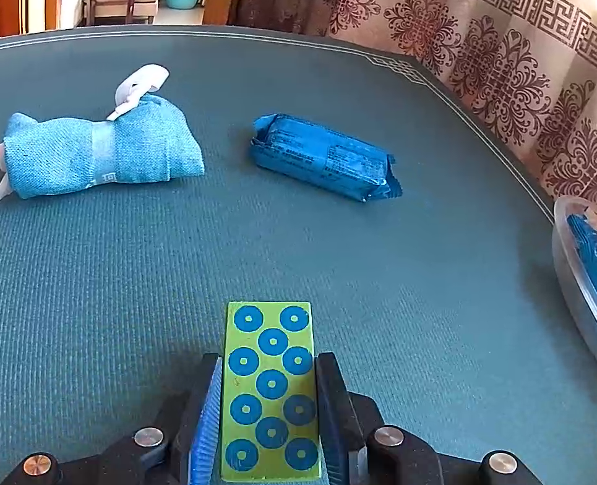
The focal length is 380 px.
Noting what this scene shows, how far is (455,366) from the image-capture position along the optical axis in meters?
0.178

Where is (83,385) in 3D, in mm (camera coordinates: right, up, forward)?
(-81, -54, 121)

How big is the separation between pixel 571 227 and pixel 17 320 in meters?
0.351

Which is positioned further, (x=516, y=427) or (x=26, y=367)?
(x=516, y=427)

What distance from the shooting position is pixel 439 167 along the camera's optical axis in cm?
31.2

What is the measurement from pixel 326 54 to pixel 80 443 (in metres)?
0.454

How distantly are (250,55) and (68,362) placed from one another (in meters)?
0.341

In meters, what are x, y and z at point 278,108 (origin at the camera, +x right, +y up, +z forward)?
(-0.015, 0.109, 0.296)

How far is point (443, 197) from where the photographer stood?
28.1 cm

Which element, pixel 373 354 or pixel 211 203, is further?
pixel 211 203

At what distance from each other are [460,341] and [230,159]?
0.174 metres

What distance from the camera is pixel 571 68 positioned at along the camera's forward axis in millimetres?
321

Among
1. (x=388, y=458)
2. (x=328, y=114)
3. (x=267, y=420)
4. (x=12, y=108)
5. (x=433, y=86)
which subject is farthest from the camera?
(x=433, y=86)

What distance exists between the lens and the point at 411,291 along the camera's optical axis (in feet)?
0.669

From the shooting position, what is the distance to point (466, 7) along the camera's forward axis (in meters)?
0.419

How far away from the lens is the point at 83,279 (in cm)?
15.1

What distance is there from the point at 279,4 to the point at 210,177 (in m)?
0.732

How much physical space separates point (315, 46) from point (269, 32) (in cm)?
6.0

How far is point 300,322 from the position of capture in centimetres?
12.4

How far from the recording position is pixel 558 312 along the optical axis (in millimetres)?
235

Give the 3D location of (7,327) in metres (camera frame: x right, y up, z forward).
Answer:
(-0.122, -0.034, 0.123)

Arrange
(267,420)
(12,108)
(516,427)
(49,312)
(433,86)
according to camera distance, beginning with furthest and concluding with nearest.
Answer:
(433,86) > (12,108) > (516,427) > (49,312) > (267,420)

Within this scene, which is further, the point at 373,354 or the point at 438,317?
the point at 438,317
